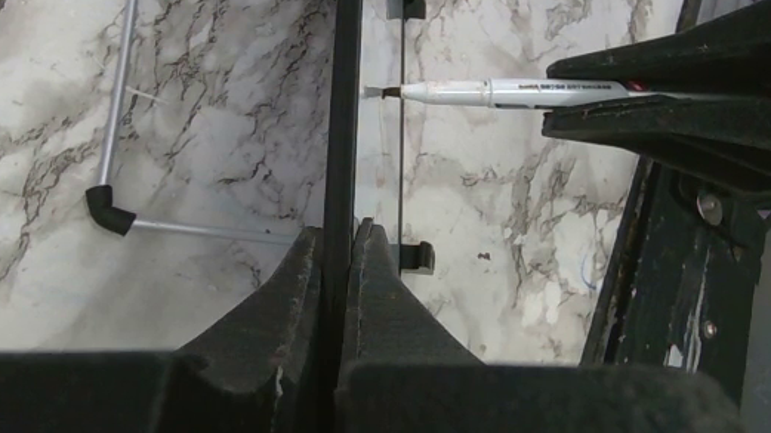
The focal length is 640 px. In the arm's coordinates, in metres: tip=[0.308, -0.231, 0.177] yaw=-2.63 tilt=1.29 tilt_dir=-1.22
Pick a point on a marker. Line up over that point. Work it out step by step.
Marker: pixel (533, 93)
Going straight down, the gripper lands at: (178, 324)
Error right in the image ~ 0.072 m
Error up in the image ~ 0.059 m
Image right, in the arm's axes = (cos(yaw), sin(yaw)) = (cos(-2.63), sin(-2.63)) = (-0.872, -0.490)
Image up, in the arm's axes = (-sin(yaw), cos(yaw)) = (0.490, -0.872)
Move = error right * image right + error up * image up = 0.072 * (-0.872, -0.490) + 0.059 * (0.490, -0.872) = (-0.034, -0.087) m
Goal = tip + move = (0.308, -0.231) + (-0.034, -0.087) = (0.274, -0.318) m
Distance to move = sqrt((-0.034)**2 + (-0.087)**2) = 0.093 m
Lined up before moving (within 0.02 m)? 0.093 >= 0.02, so no
